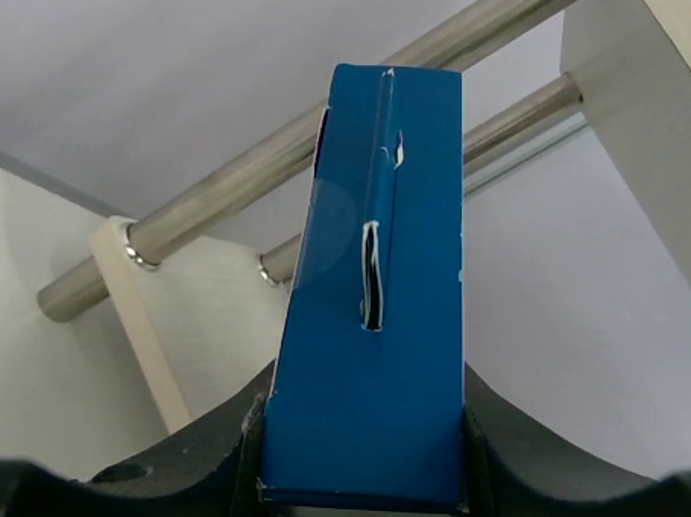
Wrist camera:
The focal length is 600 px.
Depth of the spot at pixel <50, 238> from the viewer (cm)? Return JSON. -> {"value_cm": 37.3}
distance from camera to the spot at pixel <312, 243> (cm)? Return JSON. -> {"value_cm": 12.4}
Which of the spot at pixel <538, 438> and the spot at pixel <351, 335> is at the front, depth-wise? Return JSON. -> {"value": "spot at pixel <538, 438>"}
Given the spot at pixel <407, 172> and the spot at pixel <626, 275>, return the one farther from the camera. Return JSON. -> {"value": "spot at pixel <626, 275>"}
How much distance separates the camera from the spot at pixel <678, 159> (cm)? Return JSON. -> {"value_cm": 30.1}
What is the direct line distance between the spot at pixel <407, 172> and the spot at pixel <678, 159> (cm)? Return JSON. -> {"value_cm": 23.1}
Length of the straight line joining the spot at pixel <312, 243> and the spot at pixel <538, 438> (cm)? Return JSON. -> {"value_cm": 6.0}
